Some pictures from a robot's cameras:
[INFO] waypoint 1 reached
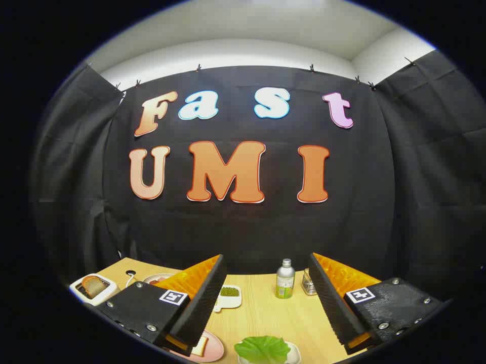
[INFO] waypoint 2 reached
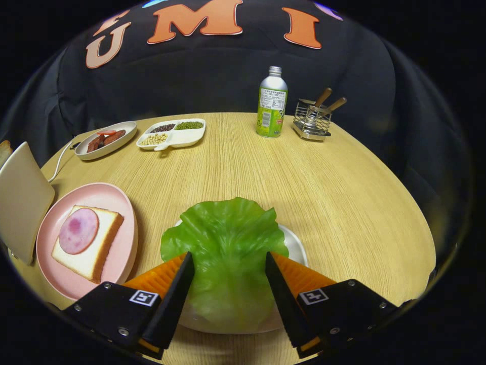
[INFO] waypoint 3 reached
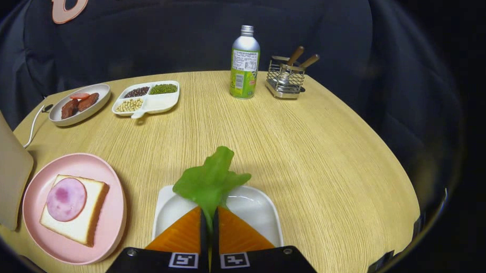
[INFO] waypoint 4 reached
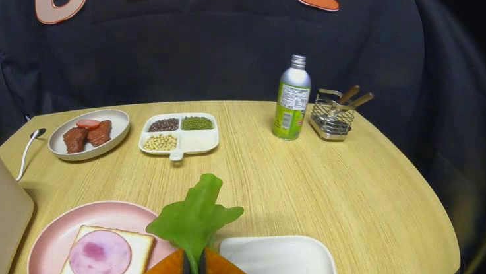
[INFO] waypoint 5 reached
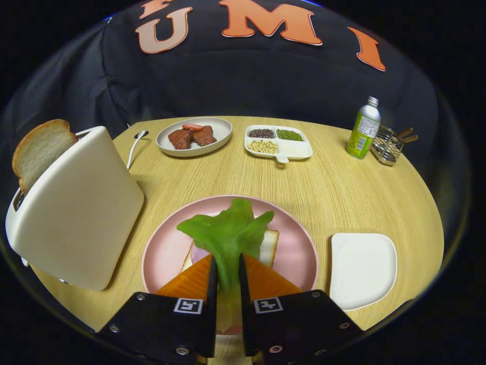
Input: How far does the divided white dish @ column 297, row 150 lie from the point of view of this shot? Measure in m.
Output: 0.359
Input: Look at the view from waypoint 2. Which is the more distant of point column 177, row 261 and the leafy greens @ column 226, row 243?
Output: leafy greens @ column 226, row 243
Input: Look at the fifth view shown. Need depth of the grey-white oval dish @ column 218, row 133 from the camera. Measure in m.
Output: 0.433
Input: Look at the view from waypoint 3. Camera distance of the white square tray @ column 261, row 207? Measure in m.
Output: 0.185
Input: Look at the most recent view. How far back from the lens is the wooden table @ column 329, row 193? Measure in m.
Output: 0.275
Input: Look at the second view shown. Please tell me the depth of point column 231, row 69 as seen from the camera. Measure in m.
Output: 0.467
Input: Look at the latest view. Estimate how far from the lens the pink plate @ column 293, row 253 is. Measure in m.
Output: 0.180
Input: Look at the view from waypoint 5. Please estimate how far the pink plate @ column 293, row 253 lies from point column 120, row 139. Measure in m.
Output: 0.653
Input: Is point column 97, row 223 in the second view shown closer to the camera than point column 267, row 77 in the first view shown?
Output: yes
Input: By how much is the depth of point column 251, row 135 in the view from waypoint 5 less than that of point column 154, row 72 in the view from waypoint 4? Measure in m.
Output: 0.215
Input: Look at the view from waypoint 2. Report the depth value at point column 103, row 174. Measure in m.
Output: 0.244
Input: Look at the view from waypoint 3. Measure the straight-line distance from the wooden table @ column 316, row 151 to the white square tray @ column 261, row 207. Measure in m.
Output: 0.164
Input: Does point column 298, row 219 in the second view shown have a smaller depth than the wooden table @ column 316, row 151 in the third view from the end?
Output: yes
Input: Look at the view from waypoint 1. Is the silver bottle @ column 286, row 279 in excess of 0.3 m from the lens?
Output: yes
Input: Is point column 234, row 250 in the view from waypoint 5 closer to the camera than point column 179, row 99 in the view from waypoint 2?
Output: yes
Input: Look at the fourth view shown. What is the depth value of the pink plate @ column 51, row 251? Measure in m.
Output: 0.143
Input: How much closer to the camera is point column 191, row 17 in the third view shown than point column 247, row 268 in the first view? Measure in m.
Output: 0.254
